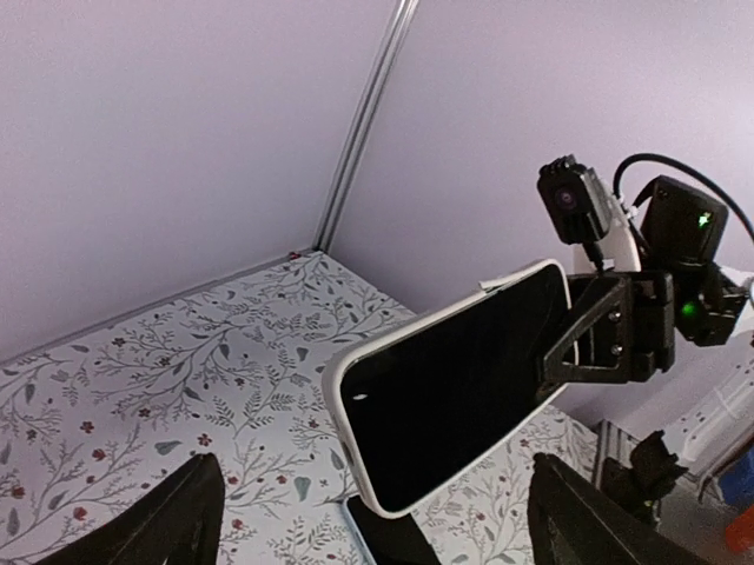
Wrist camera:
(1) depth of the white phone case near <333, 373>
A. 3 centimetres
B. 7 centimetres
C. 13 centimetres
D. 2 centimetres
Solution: C. 13 centimetres
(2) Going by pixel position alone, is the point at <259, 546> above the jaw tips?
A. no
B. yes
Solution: A. no
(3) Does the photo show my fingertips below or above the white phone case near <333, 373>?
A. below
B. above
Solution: A. below
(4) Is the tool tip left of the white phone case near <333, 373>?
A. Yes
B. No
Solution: B. No
